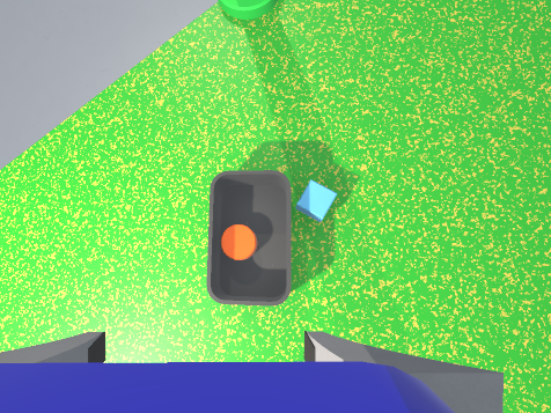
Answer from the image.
> How far back from the lens is the bin at column 267, row 221?
[A] 43.1 cm [B] 23.8 cm
[A] 43.1 cm
> Checking: how far is the cube at column 316, row 200 from my camera right now?
[A] 40.3 cm [B] 24.0 cm
[A] 40.3 cm
> I'd like to know the distance between the cylinder at column 239, row 242 and the bin at column 267, row 221.
[A] 4.9 cm [B] 2.9 cm
[A] 4.9 cm
> Please report the distance between the lens and the spot at pixel column 340, row 60.
[A] 46.7 cm [B] 29.2 cm
[A] 46.7 cm
> What is the distance between the spot at pixel column 235, row 332 and the cube at column 316, row 200, measured point to point?
[A] 18.2 cm [B] 35.0 cm [C] 128.7 cm [D] 67.1 cm
[A] 18.2 cm
> Checking: how far is the cylinder at column 239, row 242 from my camera right now?
[A] 84.0 cm [B] 175.4 cm [C] 366.2 cm [D] 40.2 cm
[D] 40.2 cm
> How far is the spot at pixel column 362, row 13 from where the picture was taken?
[A] 47.8 cm [B] 24.2 cm [C] 67.1 cm [D] 34.0 cm
[A] 47.8 cm
